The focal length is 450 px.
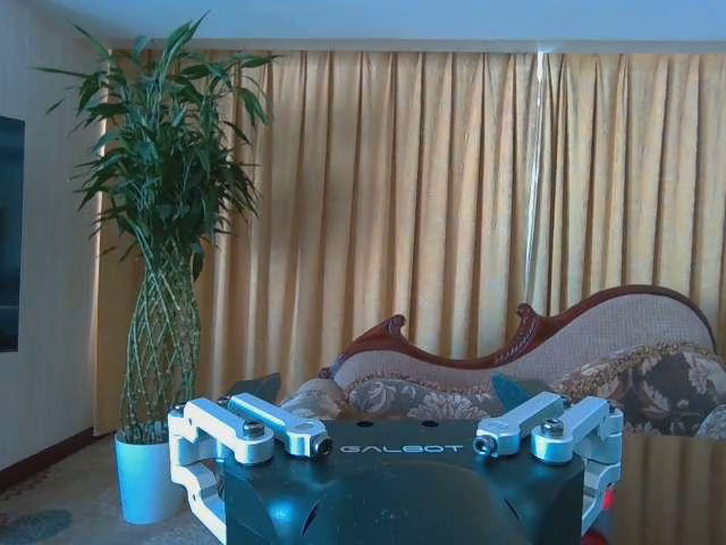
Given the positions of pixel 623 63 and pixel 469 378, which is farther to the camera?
pixel 623 63

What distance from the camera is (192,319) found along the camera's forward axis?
2.00 m

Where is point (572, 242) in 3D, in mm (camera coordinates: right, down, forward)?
(1167, -203, 2502)

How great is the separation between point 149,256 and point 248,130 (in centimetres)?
107.8

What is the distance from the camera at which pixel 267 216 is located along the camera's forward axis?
2611mm

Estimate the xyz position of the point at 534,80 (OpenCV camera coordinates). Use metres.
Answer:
(0.954, -1.111, 2.487)

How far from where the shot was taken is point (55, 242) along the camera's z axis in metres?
2.34

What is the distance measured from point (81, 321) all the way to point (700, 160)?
3.60 metres

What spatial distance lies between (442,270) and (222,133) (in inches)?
53.27

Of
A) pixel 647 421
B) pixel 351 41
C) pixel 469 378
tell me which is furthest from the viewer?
pixel 351 41

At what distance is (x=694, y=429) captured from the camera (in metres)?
1.58

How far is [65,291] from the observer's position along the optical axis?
242.5 centimetres

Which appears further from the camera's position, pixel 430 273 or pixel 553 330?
pixel 430 273

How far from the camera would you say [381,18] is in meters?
2.11

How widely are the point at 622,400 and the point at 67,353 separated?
272.5 cm

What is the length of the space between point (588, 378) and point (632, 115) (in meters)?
1.64

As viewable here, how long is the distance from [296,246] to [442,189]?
0.90 m

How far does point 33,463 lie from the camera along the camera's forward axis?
88.12 inches

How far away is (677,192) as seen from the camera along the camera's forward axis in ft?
8.06

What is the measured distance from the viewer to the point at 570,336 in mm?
1933

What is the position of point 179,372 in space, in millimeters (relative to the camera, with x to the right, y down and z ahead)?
(-825, 422, 1989)

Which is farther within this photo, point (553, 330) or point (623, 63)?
point (623, 63)

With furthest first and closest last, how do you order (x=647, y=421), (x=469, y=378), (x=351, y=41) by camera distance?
(x=351, y=41)
(x=469, y=378)
(x=647, y=421)
